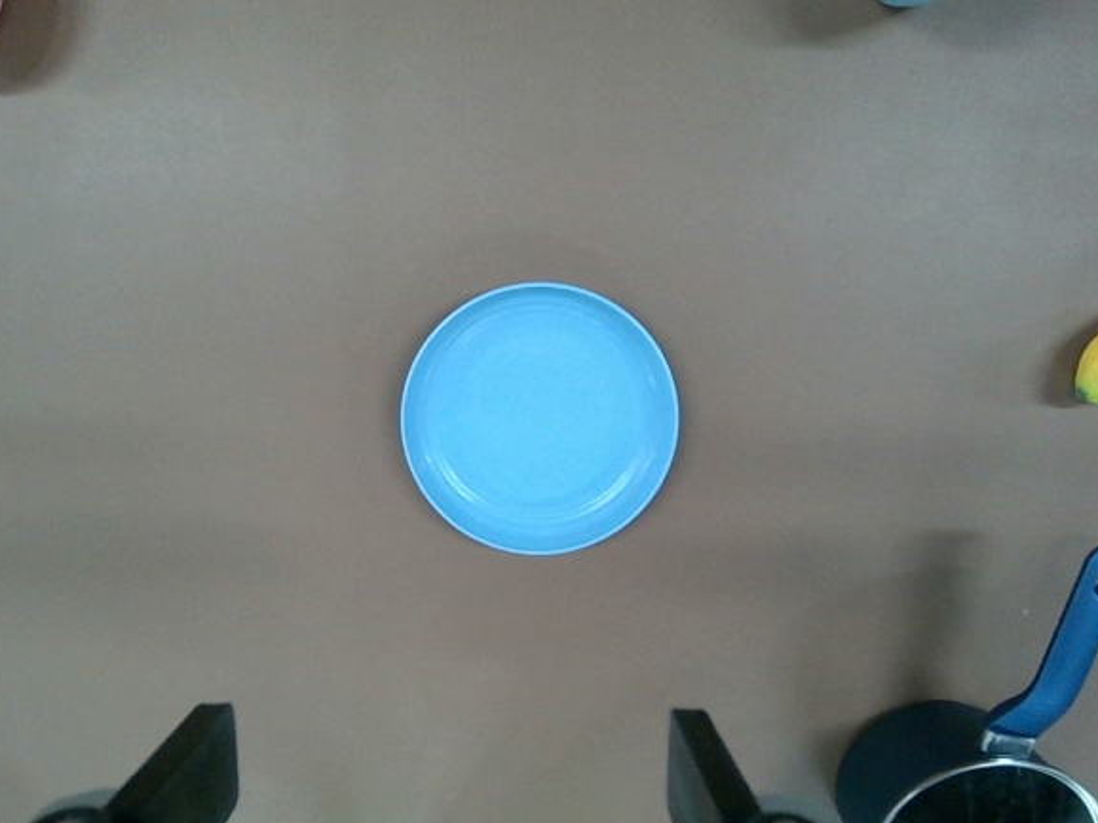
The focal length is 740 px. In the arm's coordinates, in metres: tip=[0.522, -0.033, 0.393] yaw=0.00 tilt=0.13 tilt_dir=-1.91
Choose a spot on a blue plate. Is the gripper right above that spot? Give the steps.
Blue plate: pixel (538, 398)
Where the gripper would land: (510, 416)
Offset right in the image ≈ 0.020 m
Offset up in the image ≈ 0.013 m
Image right, in the arm's axes = (cos(yaw), sin(yaw)) = (cos(0.00), sin(0.00)) = (1.000, 0.000)
Image up, in the arm's axes = (-sin(yaw), cos(yaw)) = (0.000, 1.000)
Move = offset right × image right + offset up × image up = 0.020 × (1.000, 0.000) + 0.013 × (0.000, 1.000) = (0.020, 0.013) m
New position = tip + move = (0.522, -0.033) + (0.020, 0.013) = (0.542, -0.020) m
Length of the move = √(0.020² + 0.013²) = 0.024 m
Lined up (within 0.02 m)? 0.024 ≥ 0.02, so no
